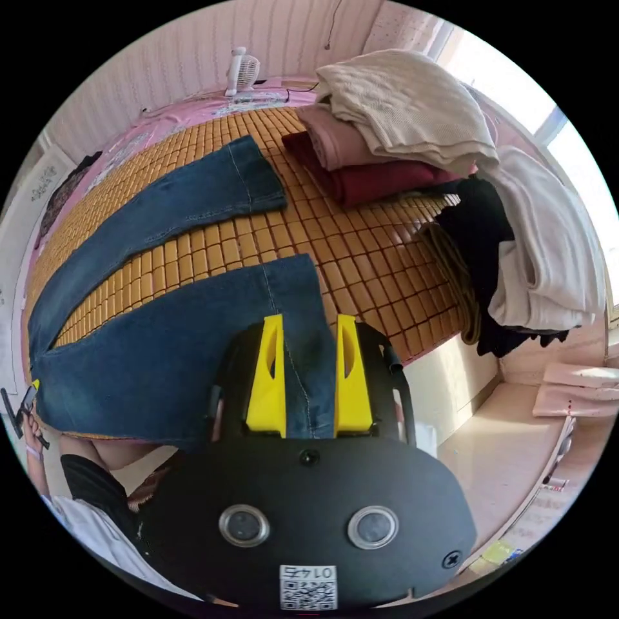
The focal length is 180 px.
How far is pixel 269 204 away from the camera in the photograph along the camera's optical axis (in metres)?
0.21

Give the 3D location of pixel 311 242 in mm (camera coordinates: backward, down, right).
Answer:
(-216, -92, -1)

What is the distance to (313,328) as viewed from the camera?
0.602 ft

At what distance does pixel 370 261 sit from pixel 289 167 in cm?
21.6

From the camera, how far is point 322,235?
0.22 metres

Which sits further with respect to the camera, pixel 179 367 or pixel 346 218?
pixel 346 218

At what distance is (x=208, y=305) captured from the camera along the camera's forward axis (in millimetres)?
173

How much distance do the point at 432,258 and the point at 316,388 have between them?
24.4cm

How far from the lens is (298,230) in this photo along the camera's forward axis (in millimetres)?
218

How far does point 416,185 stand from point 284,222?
201 millimetres

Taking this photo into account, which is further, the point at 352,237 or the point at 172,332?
the point at 352,237

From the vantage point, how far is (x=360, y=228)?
226mm

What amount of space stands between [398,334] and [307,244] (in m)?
0.16

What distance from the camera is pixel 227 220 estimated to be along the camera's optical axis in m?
0.21

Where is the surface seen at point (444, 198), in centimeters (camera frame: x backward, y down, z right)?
(-27.9, -25.4, 28.9)

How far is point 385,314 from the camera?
20.3 cm

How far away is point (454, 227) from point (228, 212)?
1.033 ft

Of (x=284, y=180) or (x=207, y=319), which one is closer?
(x=207, y=319)

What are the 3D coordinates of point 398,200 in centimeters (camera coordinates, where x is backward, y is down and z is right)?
(-24.9, -19.4, 14.6)

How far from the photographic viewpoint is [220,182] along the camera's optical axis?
0.22 meters

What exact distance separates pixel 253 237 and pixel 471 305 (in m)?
0.32
